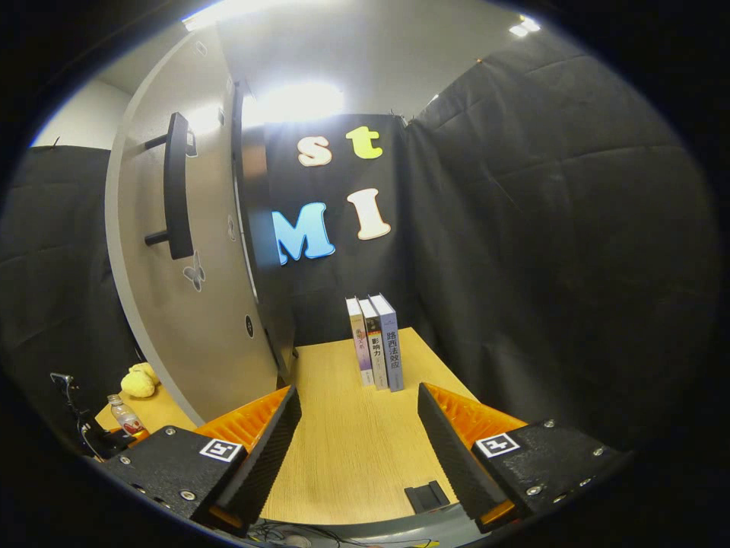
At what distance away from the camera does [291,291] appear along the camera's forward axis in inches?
38.07

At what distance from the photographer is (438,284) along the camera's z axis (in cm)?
98.5

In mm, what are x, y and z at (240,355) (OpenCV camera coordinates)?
(-163, 121, 273)

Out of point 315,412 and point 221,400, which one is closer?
point 221,400

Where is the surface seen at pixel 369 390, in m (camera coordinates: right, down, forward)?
(0.012, 0.308, 0.510)

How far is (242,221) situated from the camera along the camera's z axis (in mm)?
398

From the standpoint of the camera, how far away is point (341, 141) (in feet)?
3.529

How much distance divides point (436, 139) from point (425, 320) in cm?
93.2

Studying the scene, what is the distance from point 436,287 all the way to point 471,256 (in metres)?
0.233

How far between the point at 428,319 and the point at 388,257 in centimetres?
35.6

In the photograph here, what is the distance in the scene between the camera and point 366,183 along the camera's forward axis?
3.510 feet

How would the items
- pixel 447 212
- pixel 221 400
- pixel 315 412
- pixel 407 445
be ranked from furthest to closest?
1. pixel 447 212
2. pixel 315 412
3. pixel 407 445
4. pixel 221 400

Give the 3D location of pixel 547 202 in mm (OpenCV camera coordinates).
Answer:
(472, -210, 468)

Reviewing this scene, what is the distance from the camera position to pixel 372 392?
497mm

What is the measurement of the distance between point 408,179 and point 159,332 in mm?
1183

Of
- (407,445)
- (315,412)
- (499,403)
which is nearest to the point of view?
(407,445)

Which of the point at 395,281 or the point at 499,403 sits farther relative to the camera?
the point at 395,281

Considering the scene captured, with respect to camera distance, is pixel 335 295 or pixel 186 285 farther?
pixel 335 295

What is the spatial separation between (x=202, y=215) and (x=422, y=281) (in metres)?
0.936

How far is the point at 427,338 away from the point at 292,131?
1.366 m

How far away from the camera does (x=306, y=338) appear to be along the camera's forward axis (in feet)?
3.201

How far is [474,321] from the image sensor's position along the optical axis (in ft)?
2.667

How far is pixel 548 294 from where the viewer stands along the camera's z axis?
511 millimetres
